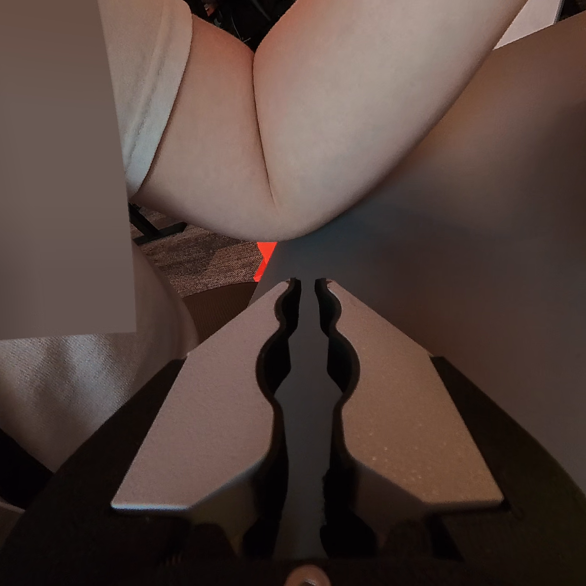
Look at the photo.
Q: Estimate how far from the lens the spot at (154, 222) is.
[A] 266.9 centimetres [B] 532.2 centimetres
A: [A]
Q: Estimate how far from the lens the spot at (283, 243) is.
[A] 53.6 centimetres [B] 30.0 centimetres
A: [B]
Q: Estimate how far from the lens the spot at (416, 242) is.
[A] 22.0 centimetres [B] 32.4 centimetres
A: [A]
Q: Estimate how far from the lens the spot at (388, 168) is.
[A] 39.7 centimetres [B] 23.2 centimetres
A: [B]
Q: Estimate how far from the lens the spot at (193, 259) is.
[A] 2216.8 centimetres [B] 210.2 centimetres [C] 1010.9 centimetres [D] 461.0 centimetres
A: [B]
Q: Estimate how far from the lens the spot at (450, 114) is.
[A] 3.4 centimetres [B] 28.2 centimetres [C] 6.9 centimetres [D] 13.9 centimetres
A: [B]
